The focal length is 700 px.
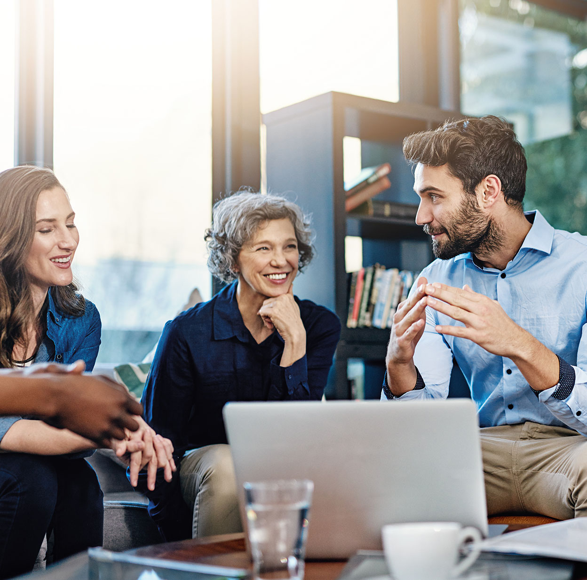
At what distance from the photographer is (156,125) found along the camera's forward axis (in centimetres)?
296

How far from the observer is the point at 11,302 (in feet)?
5.81

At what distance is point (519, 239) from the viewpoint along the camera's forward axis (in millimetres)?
1899

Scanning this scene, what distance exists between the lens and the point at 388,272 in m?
2.98

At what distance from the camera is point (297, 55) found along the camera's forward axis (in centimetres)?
325

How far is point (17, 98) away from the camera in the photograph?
8.72 feet

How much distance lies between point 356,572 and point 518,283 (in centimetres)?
117

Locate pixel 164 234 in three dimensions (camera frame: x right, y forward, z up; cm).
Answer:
(-54, 295, 24)

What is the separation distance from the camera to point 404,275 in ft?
9.96

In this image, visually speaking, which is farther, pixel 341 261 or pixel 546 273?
pixel 341 261

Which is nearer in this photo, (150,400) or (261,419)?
(261,419)

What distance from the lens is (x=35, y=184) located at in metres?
1.85

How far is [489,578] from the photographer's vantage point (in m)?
0.84

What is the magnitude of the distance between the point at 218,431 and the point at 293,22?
209cm

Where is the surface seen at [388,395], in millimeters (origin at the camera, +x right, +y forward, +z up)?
(243, 1790, -272)

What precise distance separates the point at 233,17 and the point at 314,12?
0.46m

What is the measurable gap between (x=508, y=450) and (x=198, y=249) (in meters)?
1.70

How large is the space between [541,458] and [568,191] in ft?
11.4

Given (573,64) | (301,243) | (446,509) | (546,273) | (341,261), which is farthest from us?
(573,64)

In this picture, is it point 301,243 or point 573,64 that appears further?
point 573,64

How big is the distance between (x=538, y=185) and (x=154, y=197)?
9.30 feet

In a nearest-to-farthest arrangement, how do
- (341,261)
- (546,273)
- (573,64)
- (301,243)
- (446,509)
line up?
1. (446,509)
2. (546,273)
3. (301,243)
4. (341,261)
5. (573,64)

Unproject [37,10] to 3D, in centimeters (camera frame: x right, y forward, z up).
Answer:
(-98, 266, 107)
